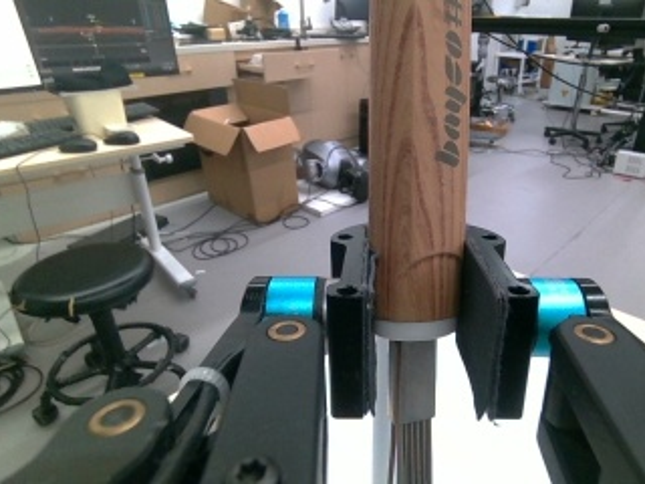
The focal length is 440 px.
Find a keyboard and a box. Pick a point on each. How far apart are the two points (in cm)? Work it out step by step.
Keyboard: pixel (55, 130), depth ~ 144.9 cm
Box: pixel (244, 132), depth ~ 206.7 cm
Difference across the image ~ 48.0 cm
Depth difference = 206.7 - 144.9 = 61.8 cm
Total distance = sqrt(difference across the image**2 + depth difference**2) = sqrt(48.0**2 + 61.8**2) = 78.3 cm
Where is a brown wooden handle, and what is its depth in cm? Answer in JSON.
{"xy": [420, 27], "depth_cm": 8.4}
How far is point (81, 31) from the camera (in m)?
1.460
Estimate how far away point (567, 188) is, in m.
2.863
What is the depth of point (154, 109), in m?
1.723
